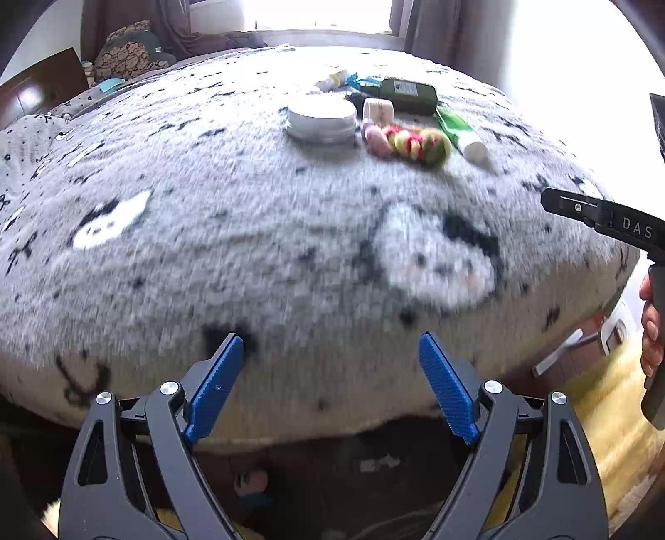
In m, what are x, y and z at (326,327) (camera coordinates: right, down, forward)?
(-0.003, 0.029, 0.123)

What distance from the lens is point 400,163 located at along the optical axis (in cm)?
19.3

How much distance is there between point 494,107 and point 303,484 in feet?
2.897

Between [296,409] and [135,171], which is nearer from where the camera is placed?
[296,409]

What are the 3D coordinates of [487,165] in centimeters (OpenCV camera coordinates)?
(15.8, -10.5, 21.3)

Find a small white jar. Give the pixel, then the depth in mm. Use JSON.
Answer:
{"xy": [377, 110], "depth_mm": 220}

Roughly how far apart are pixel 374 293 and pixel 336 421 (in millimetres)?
87

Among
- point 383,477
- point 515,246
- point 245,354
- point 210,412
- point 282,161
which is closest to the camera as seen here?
point 210,412

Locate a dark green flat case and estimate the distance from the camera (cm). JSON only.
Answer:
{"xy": [410, 94], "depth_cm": 27.3}

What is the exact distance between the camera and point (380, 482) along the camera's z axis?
36.5 centimetres

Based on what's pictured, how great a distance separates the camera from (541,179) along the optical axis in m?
0.214

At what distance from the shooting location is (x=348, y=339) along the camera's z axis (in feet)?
0.407

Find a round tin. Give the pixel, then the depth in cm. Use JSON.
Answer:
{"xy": [322, 119], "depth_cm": 19.6}

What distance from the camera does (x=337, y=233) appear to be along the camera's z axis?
14.4cm

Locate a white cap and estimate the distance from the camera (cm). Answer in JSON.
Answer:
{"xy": [474, 149], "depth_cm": 21.0}

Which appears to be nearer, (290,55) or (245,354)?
(245,354)

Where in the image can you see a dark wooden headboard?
(42, 87)

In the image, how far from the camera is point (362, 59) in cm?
58.0

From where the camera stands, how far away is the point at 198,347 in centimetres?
11.3

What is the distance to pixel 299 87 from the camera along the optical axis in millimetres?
344

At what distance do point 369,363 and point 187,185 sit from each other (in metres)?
0.180

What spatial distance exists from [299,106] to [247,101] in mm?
158
